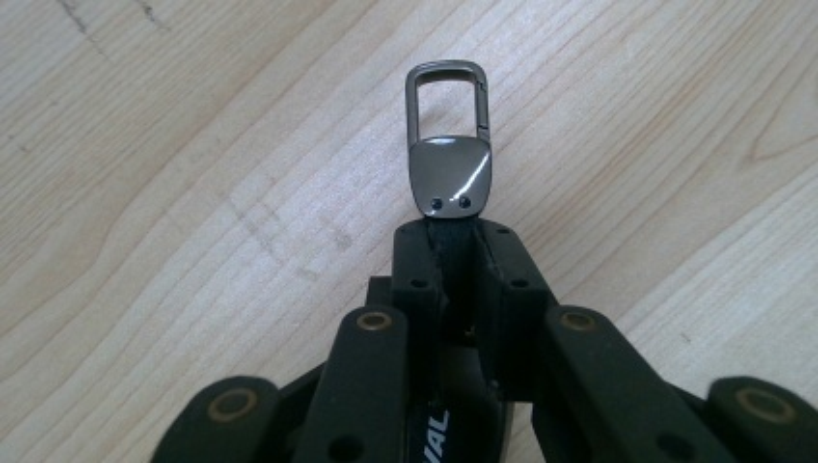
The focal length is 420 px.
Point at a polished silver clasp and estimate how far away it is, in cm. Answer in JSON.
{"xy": [450, 159], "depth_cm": 9.3}
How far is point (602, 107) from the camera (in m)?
0.13
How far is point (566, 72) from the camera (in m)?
0.13
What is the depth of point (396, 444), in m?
0.05
